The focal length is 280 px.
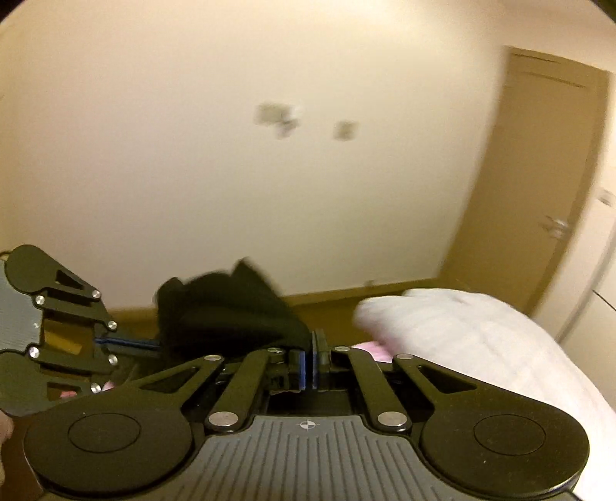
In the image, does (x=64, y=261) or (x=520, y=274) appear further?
(x=520, y=274)

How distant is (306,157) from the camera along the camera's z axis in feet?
4.05

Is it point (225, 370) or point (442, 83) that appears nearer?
point (225, 370)

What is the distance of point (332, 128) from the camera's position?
1.20 metres

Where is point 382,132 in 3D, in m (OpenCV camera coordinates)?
(0.393, -0.677, 1.305)

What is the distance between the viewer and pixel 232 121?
102.4 cm

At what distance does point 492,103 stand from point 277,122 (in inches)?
60.36

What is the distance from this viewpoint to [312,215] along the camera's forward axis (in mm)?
1418

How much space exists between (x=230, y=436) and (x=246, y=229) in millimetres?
1313

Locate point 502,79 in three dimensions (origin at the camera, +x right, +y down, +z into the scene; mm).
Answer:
(1388, -1318, 1330)

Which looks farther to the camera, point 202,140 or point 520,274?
point 520,274

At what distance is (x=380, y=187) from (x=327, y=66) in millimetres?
700

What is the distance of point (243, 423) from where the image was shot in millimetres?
56

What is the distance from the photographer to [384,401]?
0.06 meters

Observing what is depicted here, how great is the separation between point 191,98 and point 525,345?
1341mm

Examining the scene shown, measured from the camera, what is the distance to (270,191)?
1261mm

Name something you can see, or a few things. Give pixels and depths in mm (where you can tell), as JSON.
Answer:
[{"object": "brown door", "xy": [535, 185], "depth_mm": 1304}, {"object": "cream wall", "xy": [270, 174], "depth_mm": 1212}, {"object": "black garment", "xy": [231, 316]}]

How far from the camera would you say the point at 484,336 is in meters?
0.57
